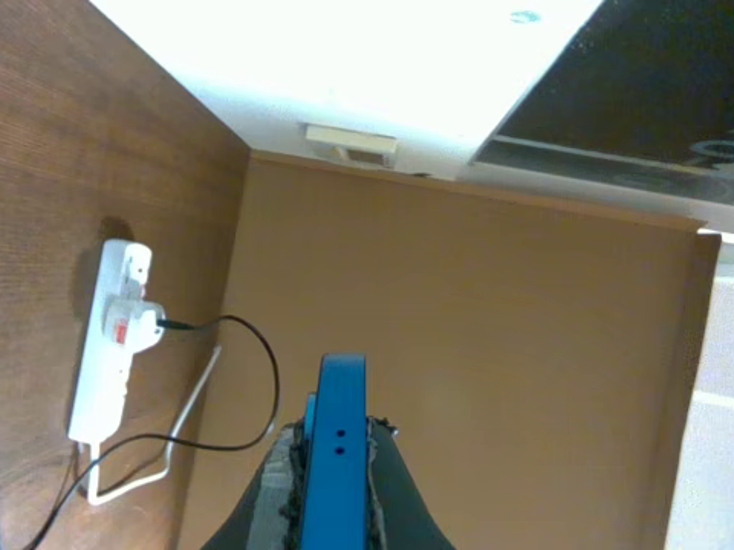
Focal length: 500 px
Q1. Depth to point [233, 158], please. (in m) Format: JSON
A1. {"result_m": 0.796}

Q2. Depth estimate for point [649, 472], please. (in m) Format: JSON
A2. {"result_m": 0.802}

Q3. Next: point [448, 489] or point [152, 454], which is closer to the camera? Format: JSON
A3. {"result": "point [152, 454]"}

